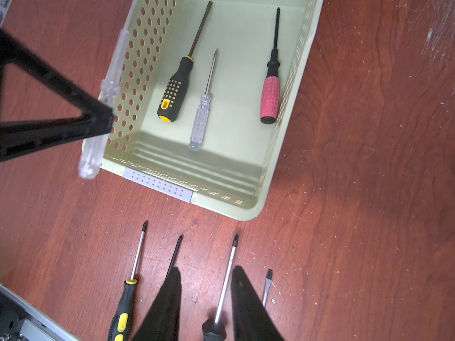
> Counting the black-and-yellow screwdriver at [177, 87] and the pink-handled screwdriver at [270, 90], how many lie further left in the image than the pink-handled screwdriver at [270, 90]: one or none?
one
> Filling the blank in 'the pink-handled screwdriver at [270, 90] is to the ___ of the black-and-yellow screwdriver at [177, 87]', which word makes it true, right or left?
right
